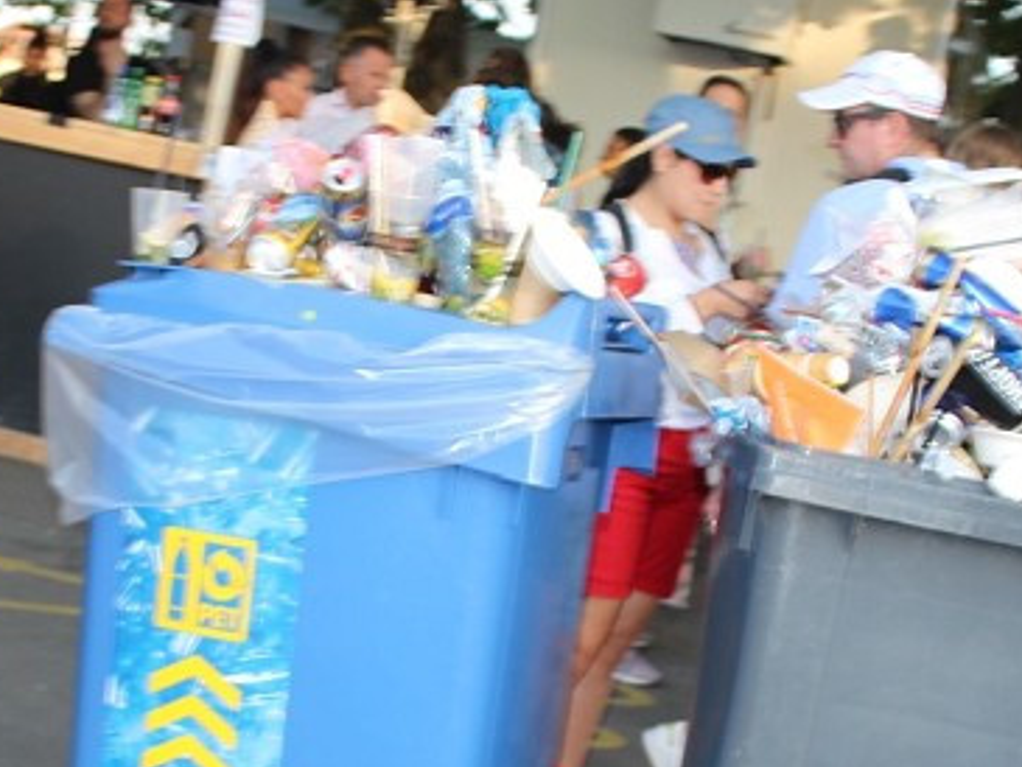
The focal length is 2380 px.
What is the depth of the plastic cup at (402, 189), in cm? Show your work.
Opposite edges: (389, 134), (389, 246)
Actual span: about 19.8 cm
Span in the image = 246 - 134 = 112 px
Depth = focal length * actual span / span in the image = 2380 * 19.8 / 112 = 420.8 cm
